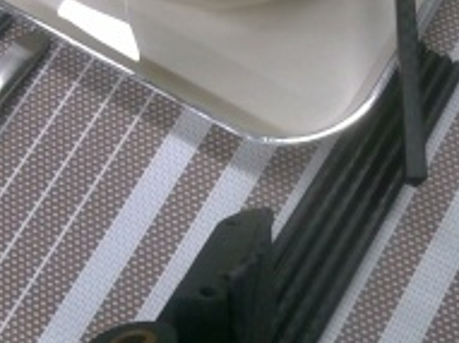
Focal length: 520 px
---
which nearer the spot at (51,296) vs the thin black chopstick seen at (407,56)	The thin black chopstick seen at (407,56).
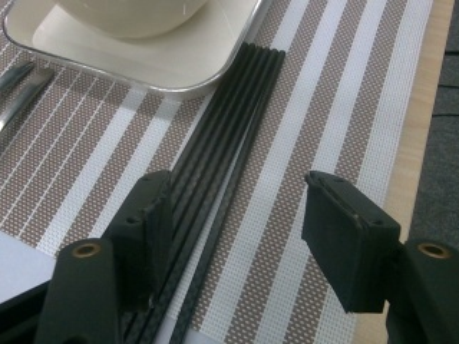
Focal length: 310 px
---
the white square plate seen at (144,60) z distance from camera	19.0 centimetres.
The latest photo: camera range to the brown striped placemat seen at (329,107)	17.5 centimetres.
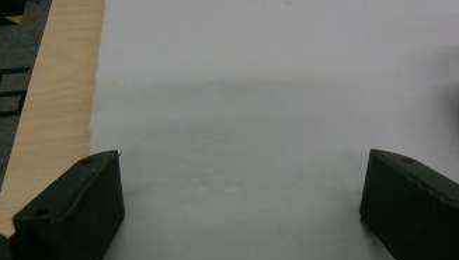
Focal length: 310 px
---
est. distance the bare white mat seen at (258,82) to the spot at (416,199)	7.8 centimetres.
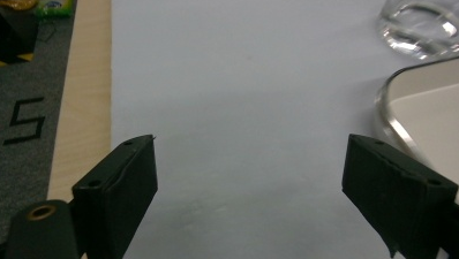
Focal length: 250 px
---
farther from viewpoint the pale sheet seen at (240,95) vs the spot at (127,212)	The pale sheet seen at (240,95).
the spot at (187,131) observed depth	14.5 centimetres.
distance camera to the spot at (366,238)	11.4 centimetres.
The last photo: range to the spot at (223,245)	11.3 centimetres.
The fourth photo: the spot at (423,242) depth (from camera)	6.3 centimetres.
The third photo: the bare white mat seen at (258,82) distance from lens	13.2 centimetres.
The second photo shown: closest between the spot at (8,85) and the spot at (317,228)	The spot at (317,228).
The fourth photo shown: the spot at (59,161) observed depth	15.3 centimetres.
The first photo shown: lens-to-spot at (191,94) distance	17.7 centimetres.
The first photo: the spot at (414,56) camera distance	14.5 centimetres.
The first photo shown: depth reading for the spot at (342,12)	17.7 centimetres.
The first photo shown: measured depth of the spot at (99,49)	18.0 centimetres.
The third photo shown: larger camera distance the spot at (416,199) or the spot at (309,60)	The spot at (309,60).
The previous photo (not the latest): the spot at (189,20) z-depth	15.3 centimetres.
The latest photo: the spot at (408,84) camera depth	14.4 centimetres.
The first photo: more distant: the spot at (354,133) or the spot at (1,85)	The spot at (1,85).
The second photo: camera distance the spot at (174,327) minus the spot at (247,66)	-5.0 centimetres.
